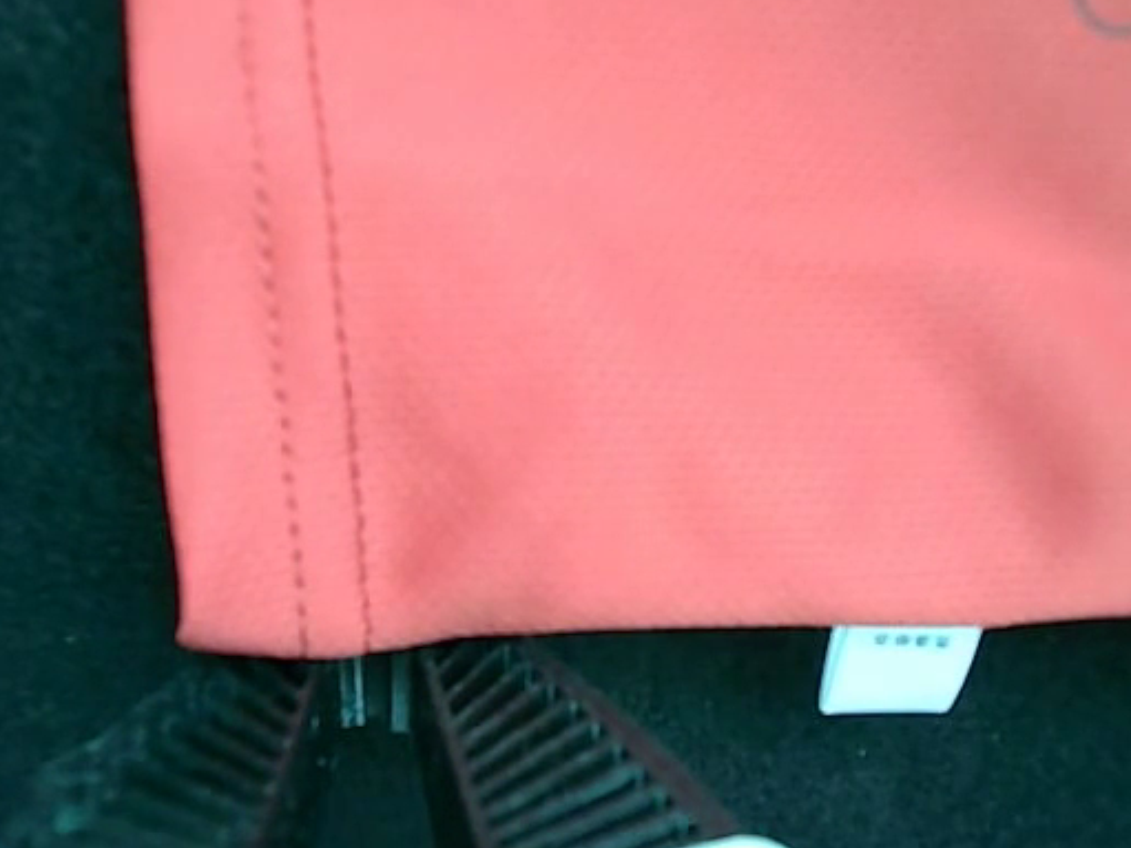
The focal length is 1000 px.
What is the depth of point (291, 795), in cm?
9.0
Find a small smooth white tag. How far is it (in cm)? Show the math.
Location: (899, 667)
Opposite edges: (822, 670), (968, 670)
Span in pixels = 968 - 822 = 146 px
Real span ≈ 1.7 cm
Distance = focal length · real span / span in pixels = 1000 · 1.7 / 146 = 11.6 cm
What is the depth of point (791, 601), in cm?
11.1
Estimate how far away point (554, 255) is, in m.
0.11
